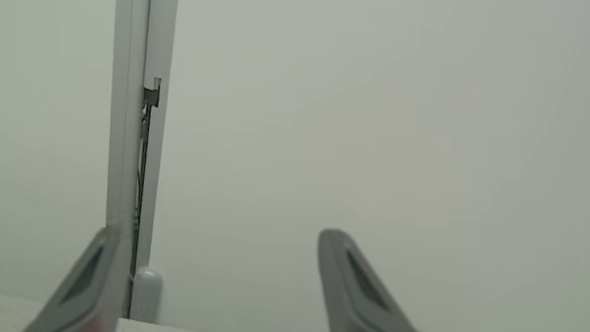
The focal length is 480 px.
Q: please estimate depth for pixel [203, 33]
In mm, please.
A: 530 millimeters
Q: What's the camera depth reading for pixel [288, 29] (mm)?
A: 530 millimeters
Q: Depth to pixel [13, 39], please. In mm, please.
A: 527 millimeters
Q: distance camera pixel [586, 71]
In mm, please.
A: 548 millimeters
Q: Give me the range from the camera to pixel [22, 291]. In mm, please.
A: 629 millimeters
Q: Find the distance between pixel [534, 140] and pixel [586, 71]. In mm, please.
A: 83 millimeters
